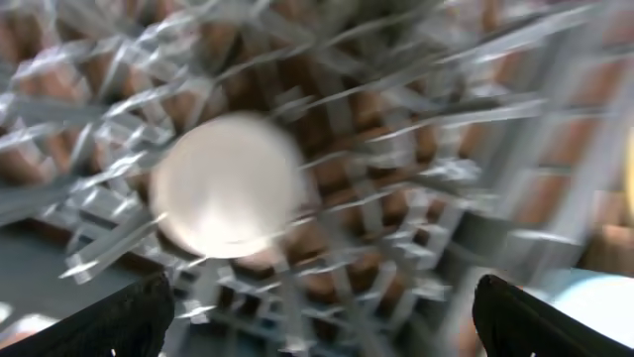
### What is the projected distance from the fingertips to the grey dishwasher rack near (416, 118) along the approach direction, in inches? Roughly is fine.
6 inches or so.

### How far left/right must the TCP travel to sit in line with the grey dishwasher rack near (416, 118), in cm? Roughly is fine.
It comes to 7 centimeters to the right.

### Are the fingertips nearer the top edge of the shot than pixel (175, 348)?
Yes.

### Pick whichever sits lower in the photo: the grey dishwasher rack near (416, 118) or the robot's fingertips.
The robot's fingertips are lower in the photo.

